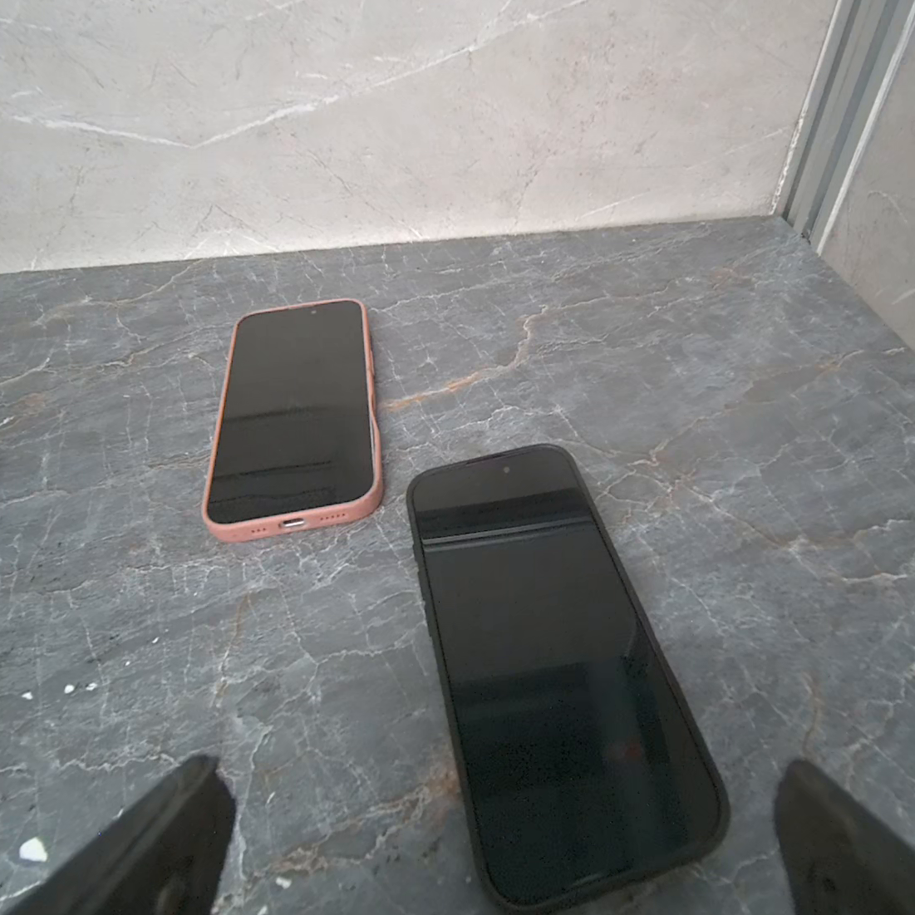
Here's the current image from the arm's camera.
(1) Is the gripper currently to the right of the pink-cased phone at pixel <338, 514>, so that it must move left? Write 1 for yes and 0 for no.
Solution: 1
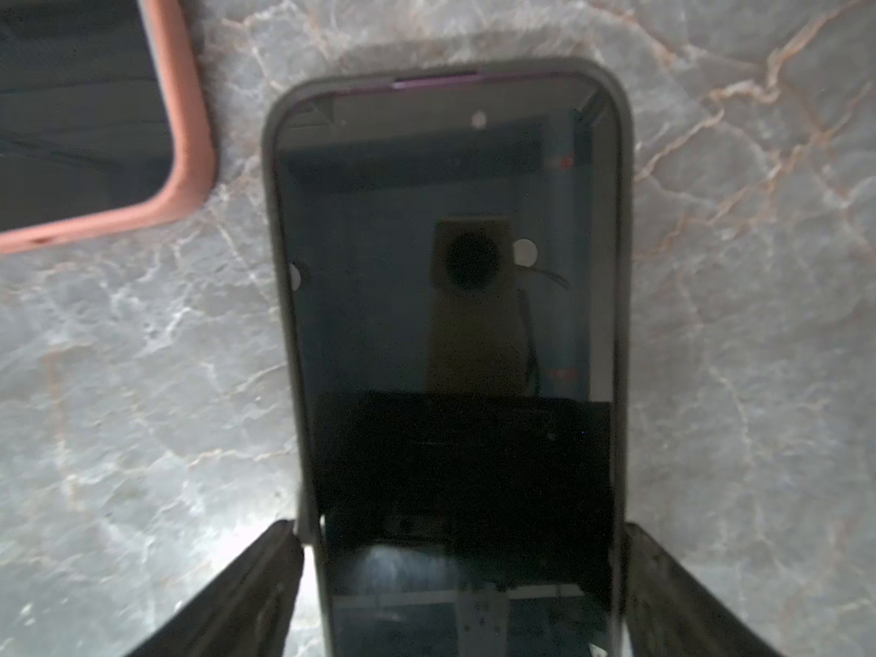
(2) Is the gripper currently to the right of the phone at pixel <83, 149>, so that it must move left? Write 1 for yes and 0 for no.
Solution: 1
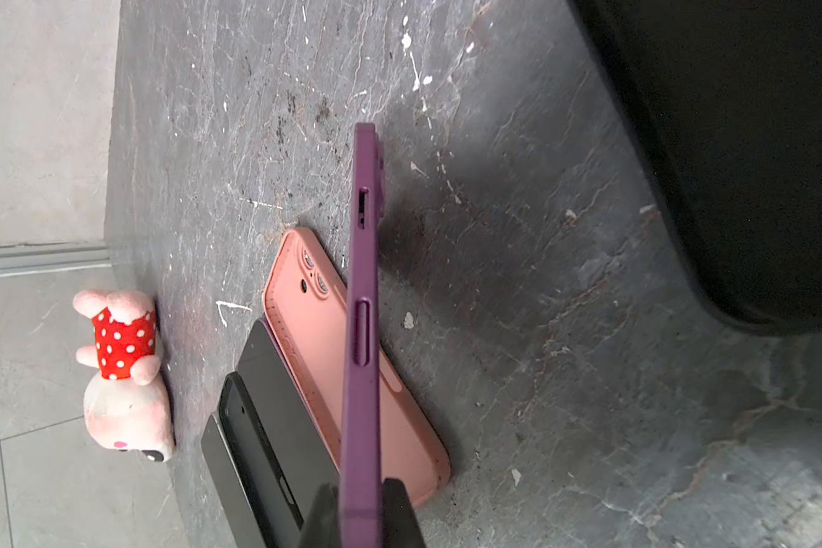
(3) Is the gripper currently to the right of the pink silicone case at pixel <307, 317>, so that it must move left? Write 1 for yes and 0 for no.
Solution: 1
